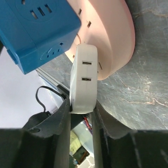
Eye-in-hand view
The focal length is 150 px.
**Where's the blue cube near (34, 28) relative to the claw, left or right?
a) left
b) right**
a

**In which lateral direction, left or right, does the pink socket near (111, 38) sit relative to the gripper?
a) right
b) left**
a

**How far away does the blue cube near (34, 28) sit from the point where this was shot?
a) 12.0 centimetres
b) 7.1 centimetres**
a

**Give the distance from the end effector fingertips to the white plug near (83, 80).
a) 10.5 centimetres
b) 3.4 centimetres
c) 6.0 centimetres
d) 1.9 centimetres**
b

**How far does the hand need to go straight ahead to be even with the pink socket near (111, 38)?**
2.0 centimetres

